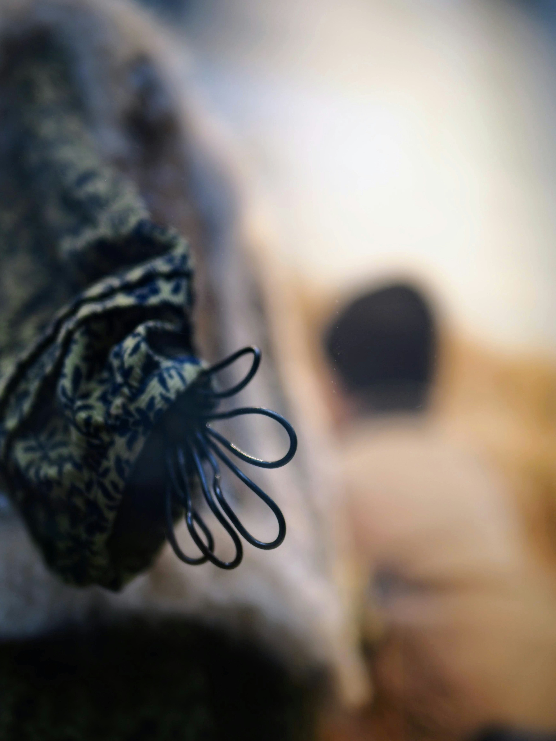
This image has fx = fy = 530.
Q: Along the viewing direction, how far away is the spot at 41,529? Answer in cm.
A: 20.3
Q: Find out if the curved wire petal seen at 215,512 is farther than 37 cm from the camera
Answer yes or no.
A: no
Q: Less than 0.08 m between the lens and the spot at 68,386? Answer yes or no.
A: no
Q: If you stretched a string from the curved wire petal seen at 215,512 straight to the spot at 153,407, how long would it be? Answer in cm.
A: 3.8
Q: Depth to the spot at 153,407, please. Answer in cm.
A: 16.9
